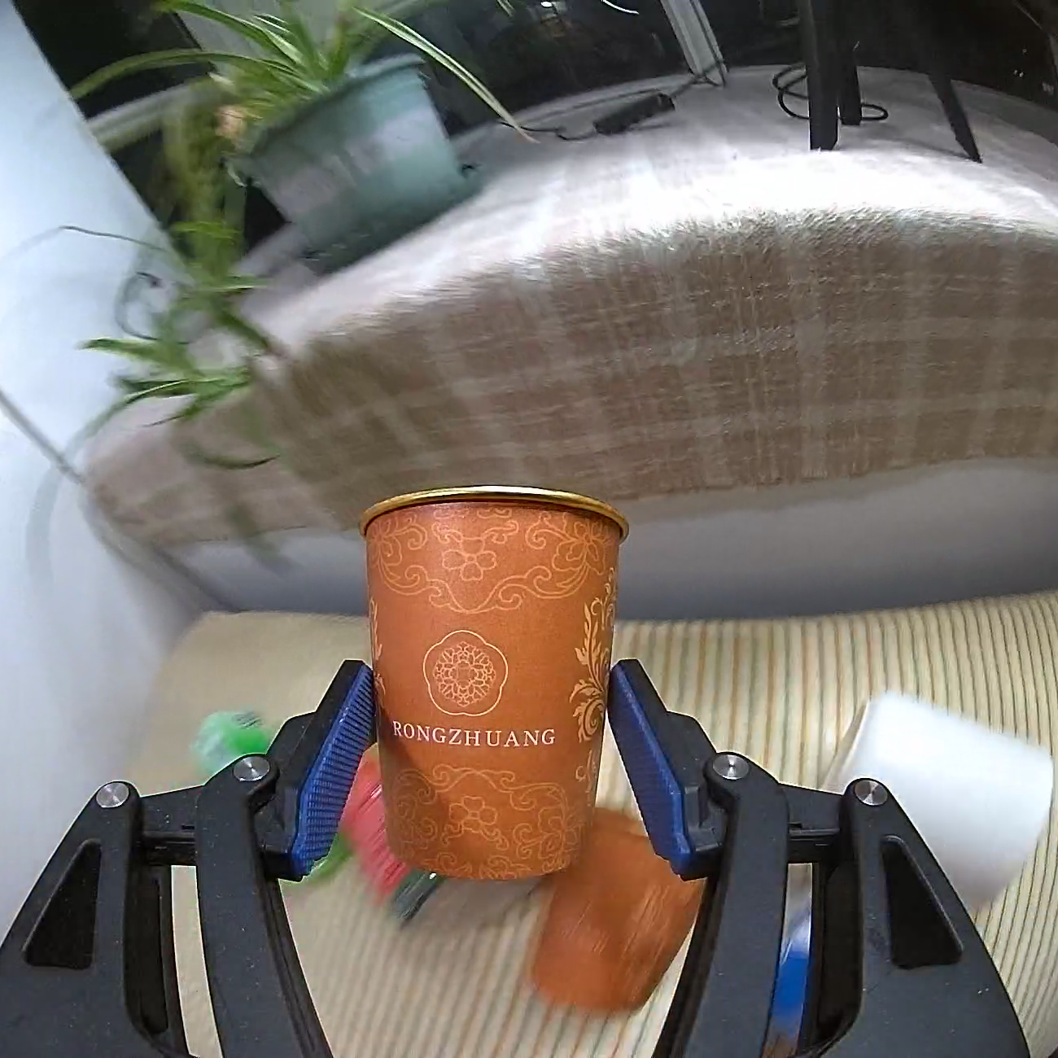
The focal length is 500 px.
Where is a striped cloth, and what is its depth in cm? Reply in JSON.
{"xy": [779, 677], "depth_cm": 21.5}
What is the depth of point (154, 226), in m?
0.44
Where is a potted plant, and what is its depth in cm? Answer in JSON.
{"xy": [345, 141], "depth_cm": 22.1}
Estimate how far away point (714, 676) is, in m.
0.23
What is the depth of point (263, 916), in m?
0.05
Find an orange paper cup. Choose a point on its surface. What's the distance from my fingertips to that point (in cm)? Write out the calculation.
Where the fingertips would meet: pixel (496, 678), depth ≈ 12.9 cm
Orange paper cup: pixel (494, 582), depth ≈ 9.6 cm
Ahead = object depth - fingertip depth = 9.6 - 12.9 = -3.3 cm
Right of the fingertips ≈ -0.1 cm
Down from the fingertips ≈ -2.9 cm
Straight-line distance = sqrt(ahead^2 + right^2 + down^2) = sqrt((-3.3)^2 + (-0.1)^2 + (-2.9)^2) = 4.4 cm
